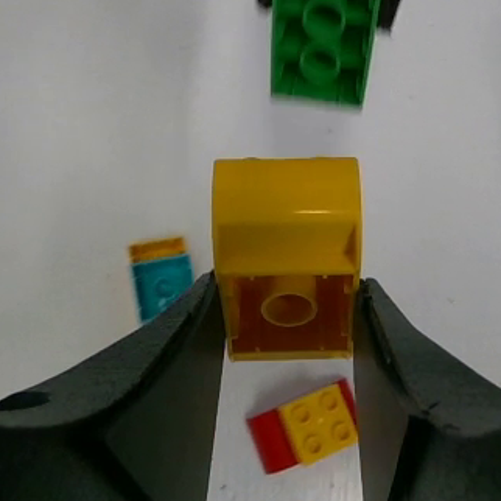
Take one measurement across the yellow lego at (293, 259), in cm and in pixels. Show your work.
Real size ≈ 3.1 cm
Edges: (213, 259), (360, 259)
Apparent size = 360 - 213 = 147 px
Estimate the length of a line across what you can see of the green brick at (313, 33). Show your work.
Real size ≈ 3.3 cm
Edges: (273, 28), (372, 41)
Apparent size = √((372 - 273)² + (41 - 28)²) = 100 px
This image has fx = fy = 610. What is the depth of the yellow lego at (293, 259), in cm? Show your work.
Depth = focal length × real size / apparent size = 610 × 3.1 / 147 = 12.9 cm
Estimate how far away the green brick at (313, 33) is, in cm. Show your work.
Depth = focal length × real size / apparent size = 610 × 3.3 / 100 = 20.1 cm
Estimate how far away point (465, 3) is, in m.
0.47
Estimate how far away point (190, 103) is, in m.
0.39
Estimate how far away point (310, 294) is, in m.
0.14
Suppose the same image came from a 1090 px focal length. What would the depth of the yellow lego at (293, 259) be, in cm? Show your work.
Depth = focal length × real size / apparent size = 1090 × 3.1 / 147 = 23.0 cm
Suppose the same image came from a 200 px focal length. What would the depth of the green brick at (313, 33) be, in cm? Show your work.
Depth = focal length × real size / apparent size = 200 × 3.3 / 100 = 6.6 cm
